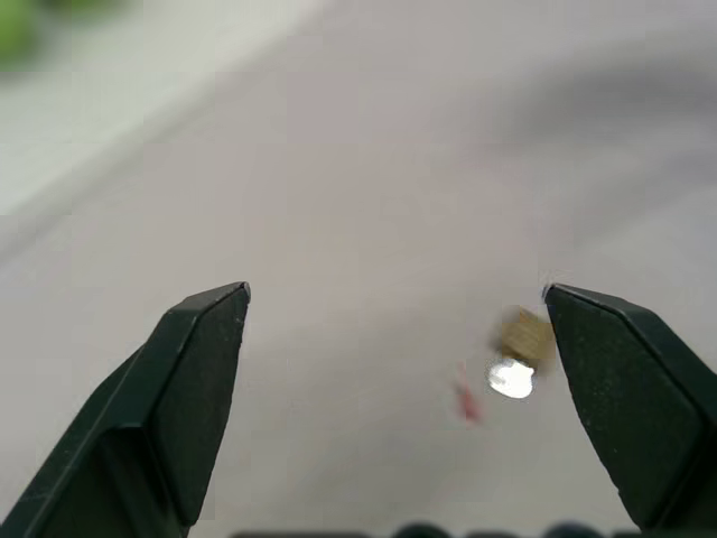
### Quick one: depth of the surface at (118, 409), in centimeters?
5.9cm

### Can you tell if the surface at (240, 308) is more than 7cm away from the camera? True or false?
true

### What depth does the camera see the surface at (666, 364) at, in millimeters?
66mm

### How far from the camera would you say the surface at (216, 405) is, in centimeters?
8.0cm

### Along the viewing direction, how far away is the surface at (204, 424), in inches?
2.9in

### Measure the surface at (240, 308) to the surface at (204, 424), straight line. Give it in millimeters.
30mm

